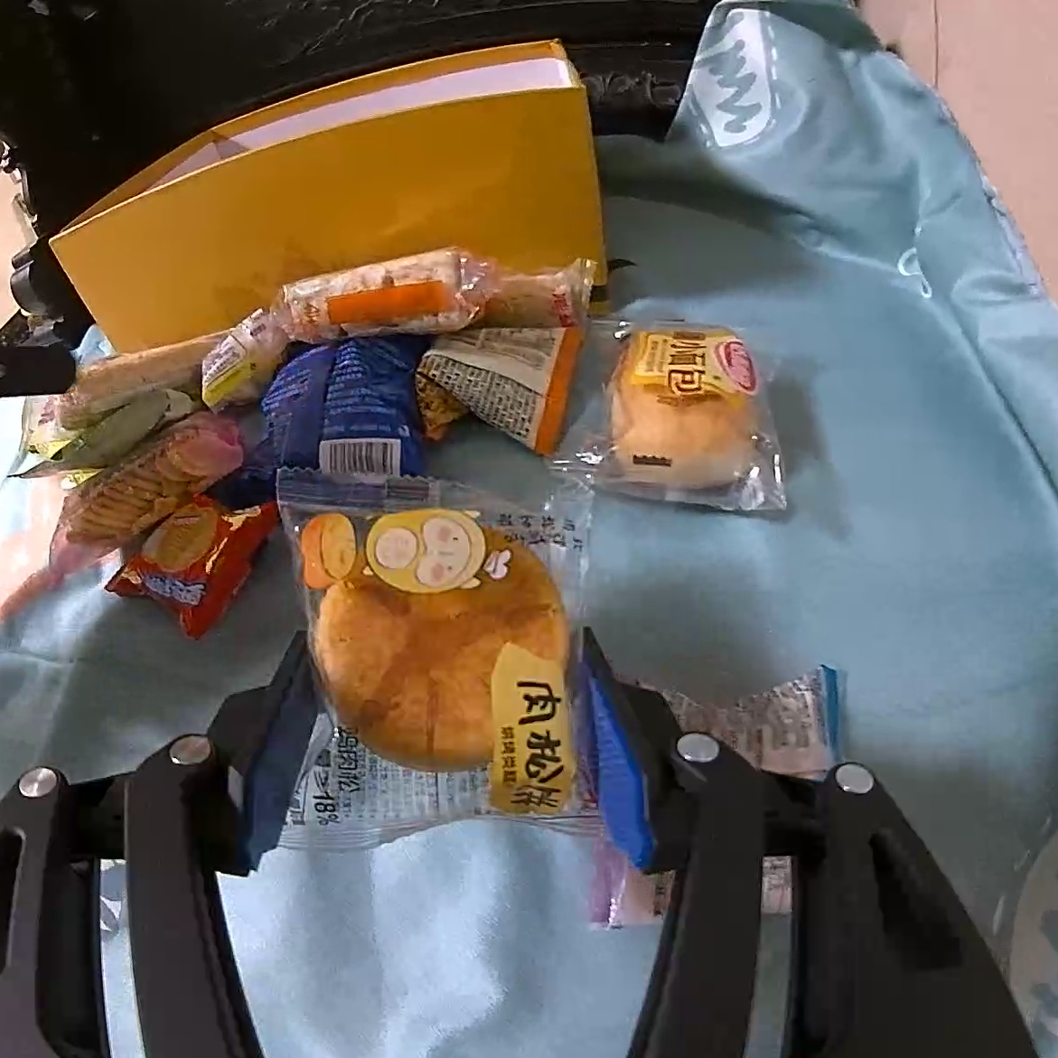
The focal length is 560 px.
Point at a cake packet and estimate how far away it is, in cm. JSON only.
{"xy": [441, 594], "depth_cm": 10.8}
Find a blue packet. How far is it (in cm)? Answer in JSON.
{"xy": [341, 409], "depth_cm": 20.7}
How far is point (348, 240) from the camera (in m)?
0.246
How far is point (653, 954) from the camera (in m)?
0.097
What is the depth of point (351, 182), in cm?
22.1
